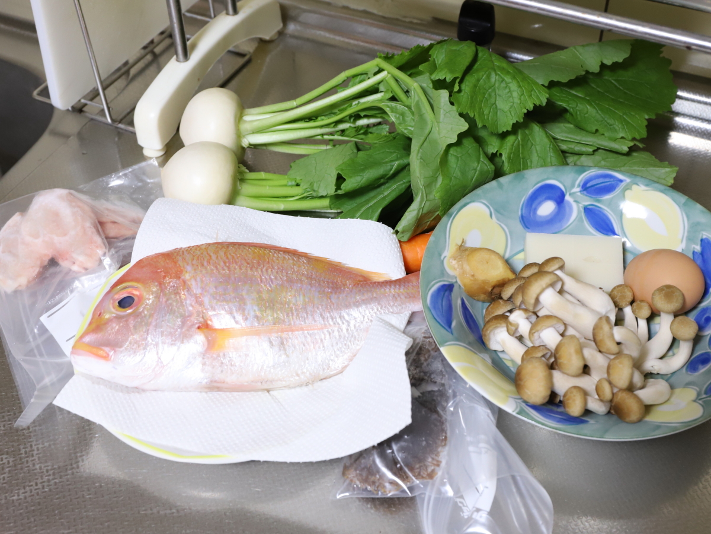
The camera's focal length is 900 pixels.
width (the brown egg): 4.4 cm.
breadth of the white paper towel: 24.6 cm.
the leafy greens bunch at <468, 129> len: 35.5 cm.
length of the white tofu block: 7.4 cm.
